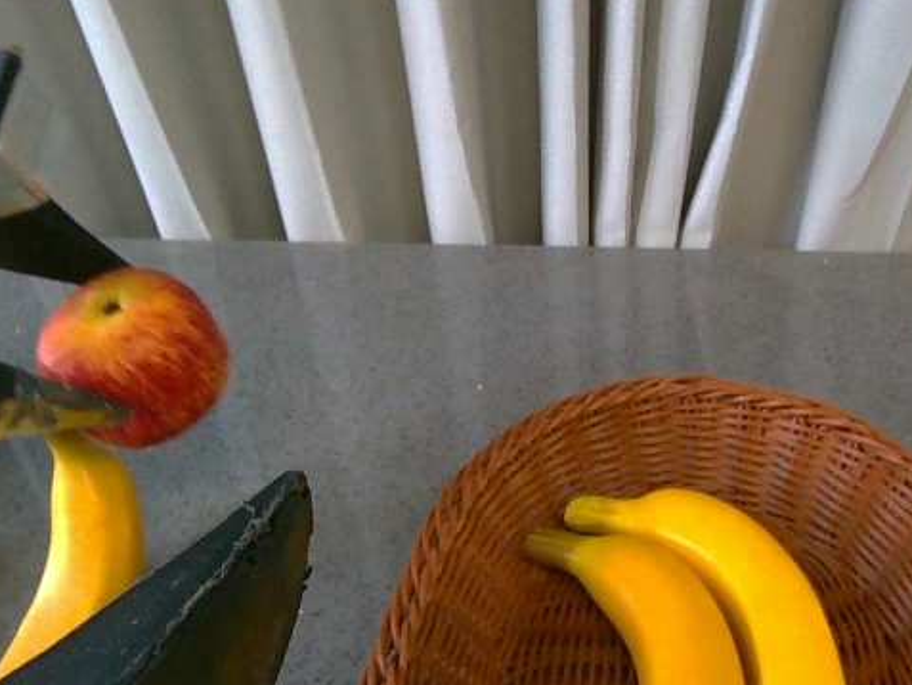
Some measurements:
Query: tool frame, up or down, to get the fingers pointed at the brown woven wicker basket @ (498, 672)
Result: You'd move down.
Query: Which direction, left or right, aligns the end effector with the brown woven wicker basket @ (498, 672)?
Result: Going by the photo, left.
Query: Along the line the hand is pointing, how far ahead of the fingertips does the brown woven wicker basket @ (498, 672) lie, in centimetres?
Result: Looks like 12.1 centimetres.
